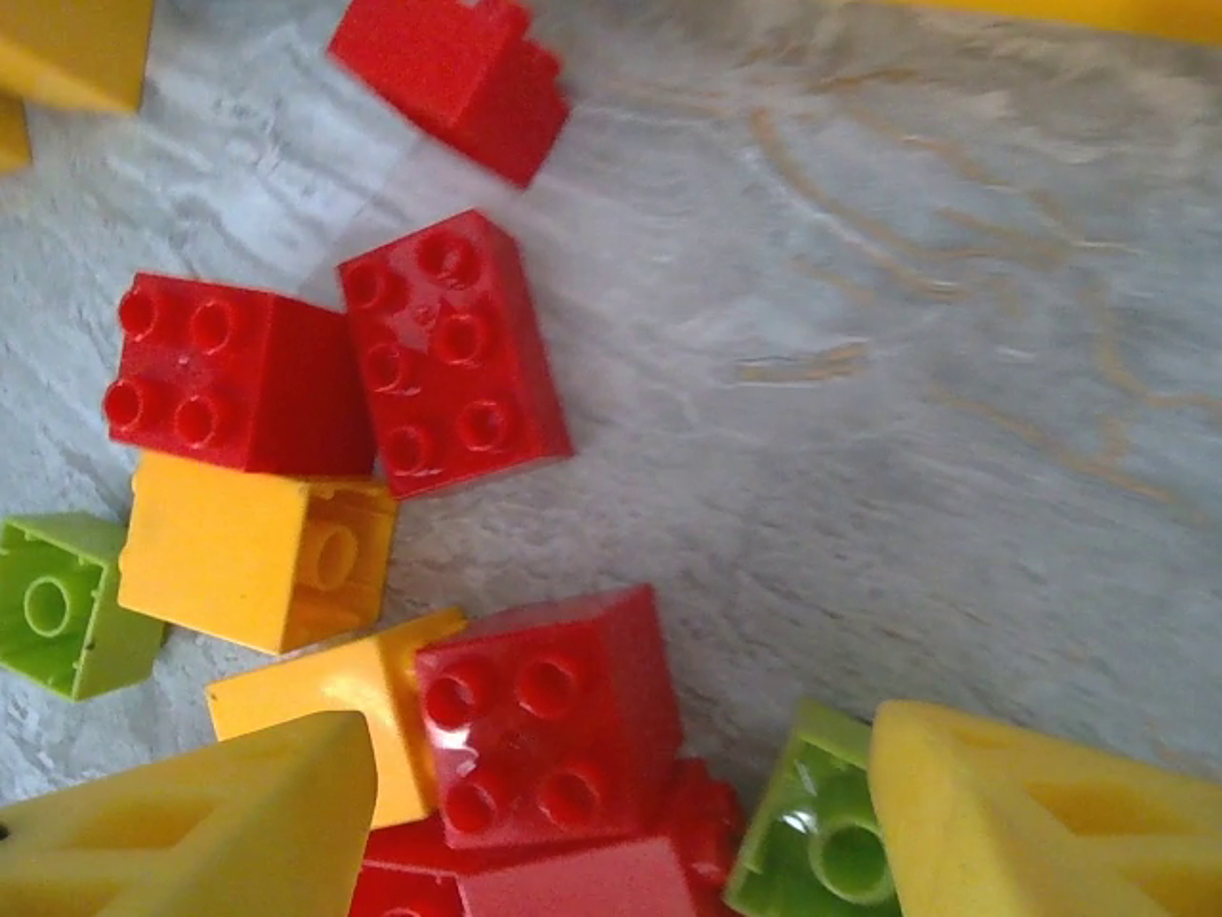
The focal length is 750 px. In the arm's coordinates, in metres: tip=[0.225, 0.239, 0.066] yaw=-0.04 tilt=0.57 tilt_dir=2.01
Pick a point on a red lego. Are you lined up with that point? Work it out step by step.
Red lego: at (464, 405)
Going straight down, the gripper lands at: (698, 657)
Gap right in the image: about -0.037 m
Gap up in the image: about 0.049 m
Image right, in the arm's axes = (cos(yaw), sin(yaw)) = (cos(-0.04), sin(-0.04)) = (0.999, -0.040)
Image up, in the arm's axes = (-sin(yaw), cos(yaw)) = (0.040, 0.999)
Move = gap right * image right + gap up * image up = -0.037 * (0.999, -0.040) + 0.049 * (0.040, 0.999) = (-0.035, 0.050) m
Target = tip + move = (0.225, 0.239) + (-0.035, 0.050) = (0.190, 0.289) m
Distance to move = sqrt((-0.035)^2 + 0.050^2) = 0.061 m
Lined up (within 0.02 m)? 0.061 >= 0.02, so no
